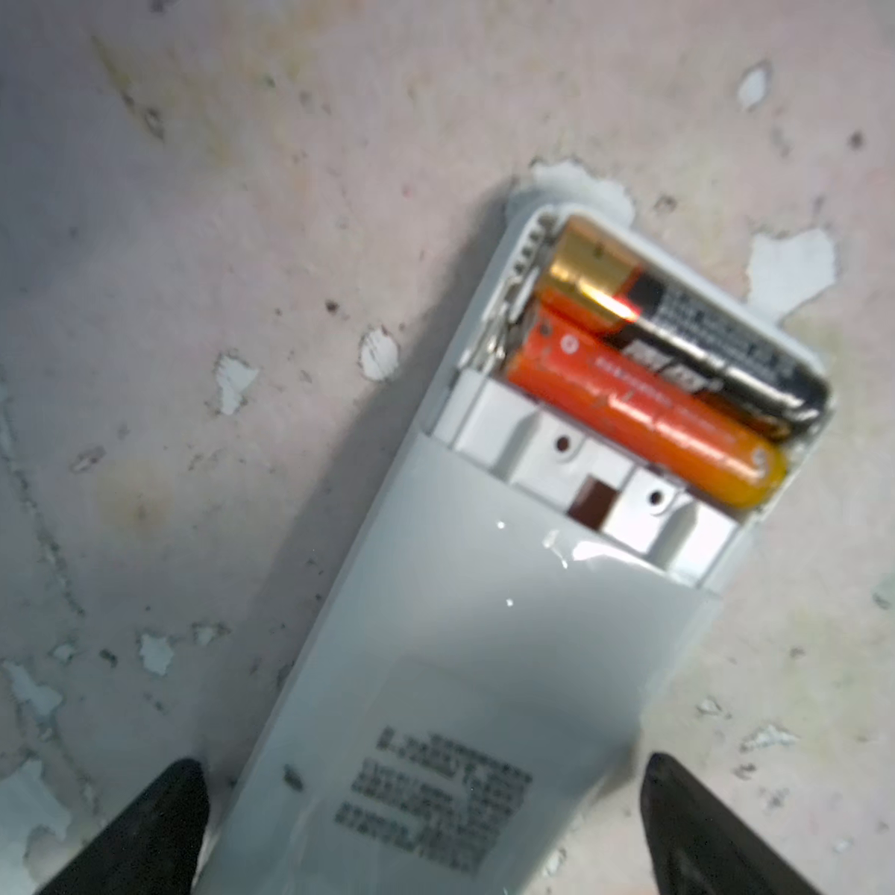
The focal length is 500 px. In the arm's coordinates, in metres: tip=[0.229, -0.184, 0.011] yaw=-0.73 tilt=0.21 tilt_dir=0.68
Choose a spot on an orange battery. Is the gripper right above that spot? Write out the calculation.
Orange battery: pixel (643, 411)
Going straight down, the gripper lands at: (413, 780)
Error right in the image ≈ 0.031 m
Error up in the image ≈ 0.065 m
Image right, in the arm's axes = (cos(yaw), sin(yaw)) = (cos(-0.73), sin(-0.73)) = (0.745, -0.667)
Image up, in the arm's axes = (-sin(yaw), cos(yaw)) = (0.667, 0.745)
Move = error right × image right + error up × image up = 0.031 × (0.745, -0.667) + 0.065 × (0.667, 0.745) = (0.066, 0.028) m
New position = tip + move = (0.229, -0.184) + (0.066, 0.028) = (0.295, -0.156) m
Length of the move = √(0.066² + 0.028²) = 0.072 m
Lined up (within 0.02 m)? 0.072 ≥ 0.02, so no
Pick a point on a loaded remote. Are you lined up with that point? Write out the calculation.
Loaded remote: pixel (458, 658)
Going straight down, the gripper lands at: (413, 780)
Error right in the image ≈ 0.005 m
Error up in the image ≈ 0.033 m
Image right, in the arm's axes = (cos(yaw), sin(yaw)) = (cos(-0.73), sin(-0.73)) = (0.745, -0.667)
Image up, in the arm's axes = (-sin(yaw), cos(yaw)) = (0.667, 0.745)
Move = error right × image right + error up × image up = 0.005 × (0.745, -0.667) + 0.033 × (0.667, 0.745) = (0.026, 0.021) m
New position = tip + move = (0.229, -0.184) + (0.026, 0.021) = (0.255, -0.163) m
Length of the move = √(0.026² + 0.021²) = 0.033 m
Lined up (within 0.02 m)? 0.033 ≥ 0.02, so no
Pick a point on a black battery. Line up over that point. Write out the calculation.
Black battery: pixel (696, 333)
Going straight down, the gripper lands at: (413, 780)
Error right in the image ≈ 0.037 m
Error up in the image ≈ 0.075 m
Image right, in the arm's axes = (cos(yaw), sin(yaw)) = (cos(-0.73), sin(-0.73)) = (0.745, -0.667)
Image up, in the arm's axes = (-sin(yaw), cos(yaw)) = (0.667, 0.745)
Move = error right × image right + error up × image up = 0.037 × (0.745, -0.667) + 0.075 × (0.667, 0.745) = (0.078, 0.031) m
New position = tip + move = (0.229, -0.184) + (0.078, 0.031) = (0.307, -0.153) m
Length of the move = √(0.078² + 0.031²) = 0.084 m
Lined up already (within 0.02 m)? 0.084 ≥ 0.02, so no
